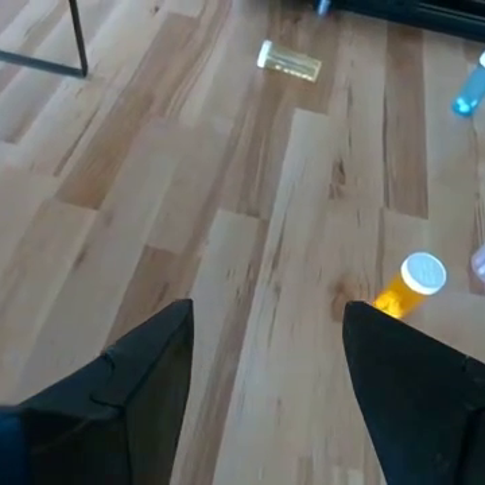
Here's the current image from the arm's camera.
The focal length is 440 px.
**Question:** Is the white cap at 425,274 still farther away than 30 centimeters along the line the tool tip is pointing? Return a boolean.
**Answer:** False

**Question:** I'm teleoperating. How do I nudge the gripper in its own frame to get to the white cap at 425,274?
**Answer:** 10.6 centimeters to the right, 5.3 centimeters down, 15.2 centimeters forward.

